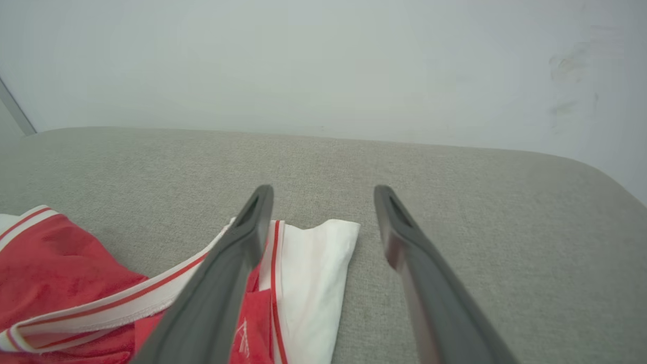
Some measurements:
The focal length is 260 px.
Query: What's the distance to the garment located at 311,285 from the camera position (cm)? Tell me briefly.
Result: Looking through the camera, the garment located at 311,285 is about 19.2 centimeters away.
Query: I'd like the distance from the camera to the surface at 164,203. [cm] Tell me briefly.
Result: Along the camera's viewing axis, the surface at 164,203 is 28.7 centimeters out.
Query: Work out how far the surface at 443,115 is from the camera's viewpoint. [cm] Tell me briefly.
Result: The surface at 443,115 sits 52.9 centimeters from the camera.
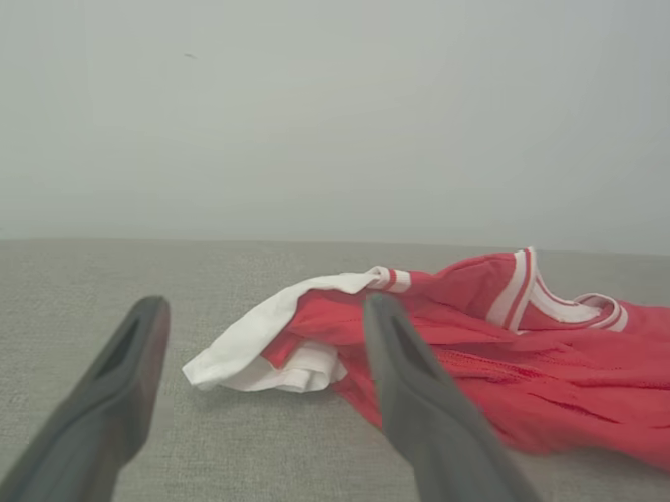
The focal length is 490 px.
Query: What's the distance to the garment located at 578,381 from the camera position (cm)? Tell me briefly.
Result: Looking through the camera, the garment located at 578,381 is about 29.1 centimeters away.
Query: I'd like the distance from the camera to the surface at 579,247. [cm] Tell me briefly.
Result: Along the camera's viewing axis, the surface at 579,247 is 74.4 centimeters out.
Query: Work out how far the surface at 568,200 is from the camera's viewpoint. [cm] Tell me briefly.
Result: The surface at 568,200 sits 70.8 centimeters from the camera.
